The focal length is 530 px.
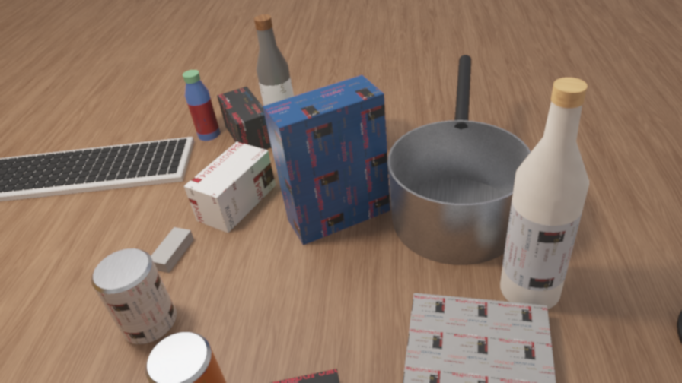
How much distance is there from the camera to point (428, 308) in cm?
66.4

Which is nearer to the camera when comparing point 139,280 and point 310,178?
point 139,280

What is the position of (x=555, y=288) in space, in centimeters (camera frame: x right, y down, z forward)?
(26.3, 11.9, 64.8)

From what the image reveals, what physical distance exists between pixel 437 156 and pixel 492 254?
7.70 inches

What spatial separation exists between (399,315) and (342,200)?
0.631 ft

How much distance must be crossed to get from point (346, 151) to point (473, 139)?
22.1 centimetres

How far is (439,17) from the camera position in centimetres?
142.1

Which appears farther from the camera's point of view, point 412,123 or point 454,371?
point 412,123

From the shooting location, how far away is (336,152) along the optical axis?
2.394ft

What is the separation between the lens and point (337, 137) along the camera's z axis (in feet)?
2.348

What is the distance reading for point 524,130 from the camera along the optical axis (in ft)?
3.209

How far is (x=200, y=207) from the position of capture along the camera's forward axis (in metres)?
0.836

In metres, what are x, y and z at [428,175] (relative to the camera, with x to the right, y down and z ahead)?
(0.144, -0.026, 0.875)

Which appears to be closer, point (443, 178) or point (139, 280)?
point (139, 280)

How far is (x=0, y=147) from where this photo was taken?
111.7 cm

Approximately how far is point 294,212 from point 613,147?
56.6cm

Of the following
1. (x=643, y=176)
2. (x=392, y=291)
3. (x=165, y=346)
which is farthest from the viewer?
(x=643, y=176)

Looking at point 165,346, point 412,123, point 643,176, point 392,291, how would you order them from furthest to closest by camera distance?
point 412,123, point 643,176, point 392,291, point 165,346

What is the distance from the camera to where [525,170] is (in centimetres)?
57.2

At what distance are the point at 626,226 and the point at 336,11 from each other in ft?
3.412

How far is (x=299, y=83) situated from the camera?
1205mm

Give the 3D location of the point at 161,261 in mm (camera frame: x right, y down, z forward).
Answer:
(-264, 103, 778)

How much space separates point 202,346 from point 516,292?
1.265 feet
